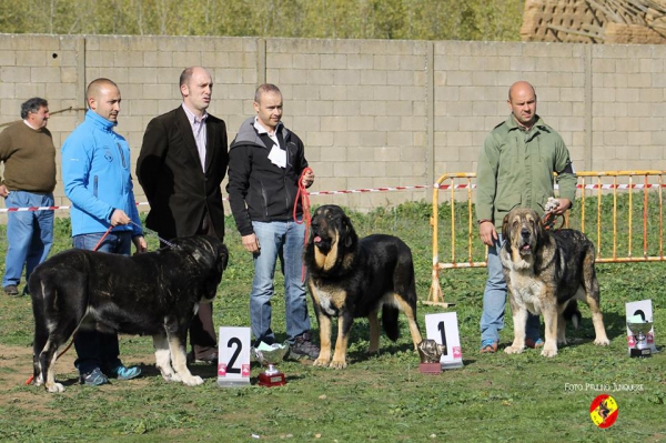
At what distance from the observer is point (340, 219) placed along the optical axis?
13056 mm

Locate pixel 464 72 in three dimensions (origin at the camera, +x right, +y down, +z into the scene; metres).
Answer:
(2.32, -2.63, 30.60)

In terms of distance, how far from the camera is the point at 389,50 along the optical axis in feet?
98.9

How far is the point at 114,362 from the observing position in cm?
1275

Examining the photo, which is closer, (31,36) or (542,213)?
(542,213)

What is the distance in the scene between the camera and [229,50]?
29276 mm

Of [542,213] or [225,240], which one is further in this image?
[225,240]

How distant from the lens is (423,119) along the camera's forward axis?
30459 millimetres

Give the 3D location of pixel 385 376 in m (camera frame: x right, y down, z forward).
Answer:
(0.38, 1.13, 12.54)

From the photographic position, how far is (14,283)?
19.7 meters

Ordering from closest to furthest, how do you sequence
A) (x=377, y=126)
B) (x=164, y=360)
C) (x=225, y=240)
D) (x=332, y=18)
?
(x=164, y=360) < (x=225, y=240) < (x=377, y=126) < (x=332, y=18)

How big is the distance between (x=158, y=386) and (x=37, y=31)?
4199 cm

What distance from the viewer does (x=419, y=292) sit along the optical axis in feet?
62.8

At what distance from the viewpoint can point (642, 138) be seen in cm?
3188

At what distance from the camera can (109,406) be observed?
11045 mm

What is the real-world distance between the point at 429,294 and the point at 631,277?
3.01 meters

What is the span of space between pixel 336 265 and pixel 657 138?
65.5 ft

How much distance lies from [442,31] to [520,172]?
39901 mm

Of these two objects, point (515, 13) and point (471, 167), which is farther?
point (515, 13)

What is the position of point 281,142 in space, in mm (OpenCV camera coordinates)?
(-408, -623, 13696)

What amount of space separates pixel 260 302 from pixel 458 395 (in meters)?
2.89

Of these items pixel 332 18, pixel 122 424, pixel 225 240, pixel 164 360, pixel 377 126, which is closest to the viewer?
pixel 122 424

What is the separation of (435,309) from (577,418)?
751cm
